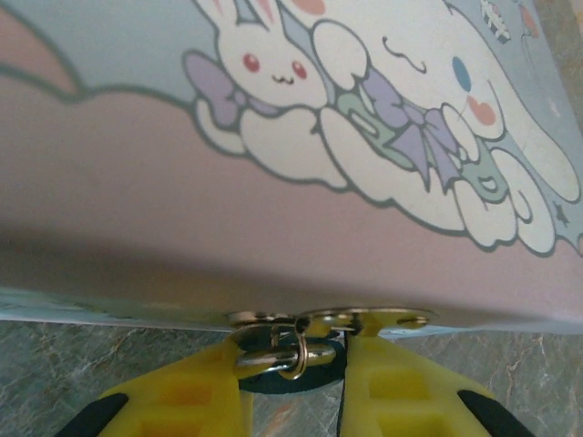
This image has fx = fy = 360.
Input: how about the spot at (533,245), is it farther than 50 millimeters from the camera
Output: Yep
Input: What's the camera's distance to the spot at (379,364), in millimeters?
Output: 74 millimeters
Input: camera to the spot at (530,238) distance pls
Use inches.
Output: 3.0 inches
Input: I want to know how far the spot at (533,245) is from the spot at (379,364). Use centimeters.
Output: 4.2 centimeters
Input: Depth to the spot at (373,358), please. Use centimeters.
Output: 7.7 centimeters
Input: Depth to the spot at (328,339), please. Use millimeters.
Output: 78 millimeters
